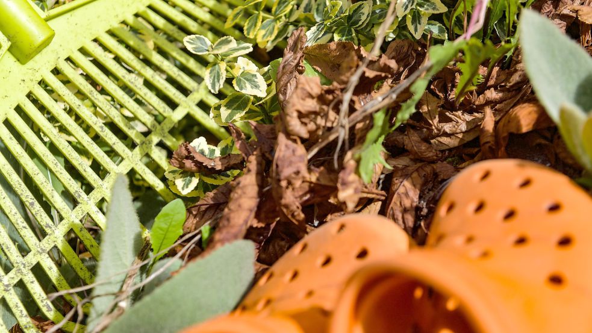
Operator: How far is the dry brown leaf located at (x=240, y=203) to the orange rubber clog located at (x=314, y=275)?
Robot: Around 8.2cm, point to point.
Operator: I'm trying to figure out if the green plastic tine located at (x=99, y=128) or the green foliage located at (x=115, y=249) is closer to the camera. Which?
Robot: The green foliage, I think.
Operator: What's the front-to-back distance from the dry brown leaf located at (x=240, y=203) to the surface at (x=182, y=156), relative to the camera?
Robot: My estimate is 6.8cm.
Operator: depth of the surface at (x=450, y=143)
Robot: The camera is 47.5cm from the surface at (x=450, y=143).
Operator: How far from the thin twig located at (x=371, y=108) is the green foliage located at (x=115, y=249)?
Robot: I get 19.5cm.
